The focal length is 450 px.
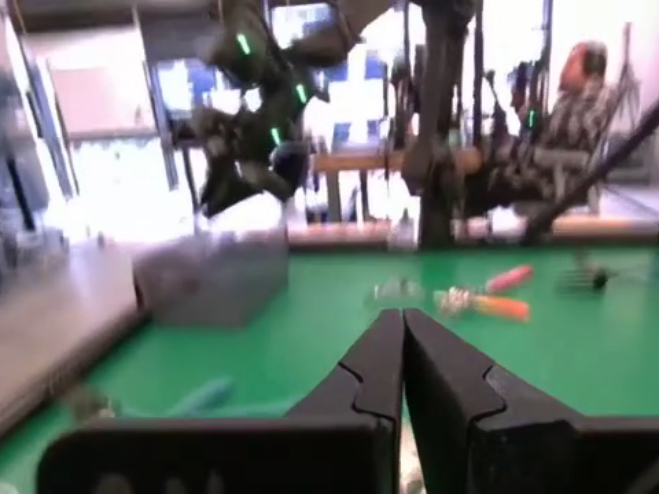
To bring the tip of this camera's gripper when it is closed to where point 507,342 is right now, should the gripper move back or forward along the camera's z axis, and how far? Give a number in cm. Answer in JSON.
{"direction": "forward", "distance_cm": 33.1}

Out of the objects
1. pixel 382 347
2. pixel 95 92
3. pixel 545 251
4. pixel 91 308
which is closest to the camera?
pixel 382 347

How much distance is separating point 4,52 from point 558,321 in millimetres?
4989

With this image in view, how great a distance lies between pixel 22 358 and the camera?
2.332 meters

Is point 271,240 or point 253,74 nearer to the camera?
point 253,74

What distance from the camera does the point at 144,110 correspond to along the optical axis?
4.414 m

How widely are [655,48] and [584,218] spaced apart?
3.453 m

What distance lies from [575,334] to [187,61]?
4643 mm

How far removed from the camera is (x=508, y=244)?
702 mm

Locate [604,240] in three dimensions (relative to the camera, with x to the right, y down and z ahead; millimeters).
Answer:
(434, -10, 669)

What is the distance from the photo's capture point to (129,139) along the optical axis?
4.409 metres

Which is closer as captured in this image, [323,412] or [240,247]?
[323,412]

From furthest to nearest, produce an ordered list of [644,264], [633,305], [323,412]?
1. [644,264]
2. [633,305]
3. [323,412]

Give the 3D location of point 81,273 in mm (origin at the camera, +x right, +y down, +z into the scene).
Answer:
(-1910, 209, 3555)

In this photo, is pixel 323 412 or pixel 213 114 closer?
pixel 323 412

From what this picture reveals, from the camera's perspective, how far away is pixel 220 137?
53.3 cm

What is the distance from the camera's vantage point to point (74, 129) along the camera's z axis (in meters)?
4.372

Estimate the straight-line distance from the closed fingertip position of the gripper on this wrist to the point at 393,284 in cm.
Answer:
50.5

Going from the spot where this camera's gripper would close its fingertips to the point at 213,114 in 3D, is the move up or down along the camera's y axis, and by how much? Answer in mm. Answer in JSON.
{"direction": "up", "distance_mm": 164}

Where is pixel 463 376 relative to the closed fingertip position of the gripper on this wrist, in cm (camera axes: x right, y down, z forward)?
(0.3, 0.0, -4.0)

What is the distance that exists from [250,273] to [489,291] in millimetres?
299

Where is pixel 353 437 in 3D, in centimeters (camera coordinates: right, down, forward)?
(0.2, 1.5, 3.5)

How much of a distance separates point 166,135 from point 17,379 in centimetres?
287.1

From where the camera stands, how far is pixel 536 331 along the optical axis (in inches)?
17.73

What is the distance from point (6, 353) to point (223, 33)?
8.500 ft

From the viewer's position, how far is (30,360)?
2.305 metres

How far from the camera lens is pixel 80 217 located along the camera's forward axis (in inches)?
176.33
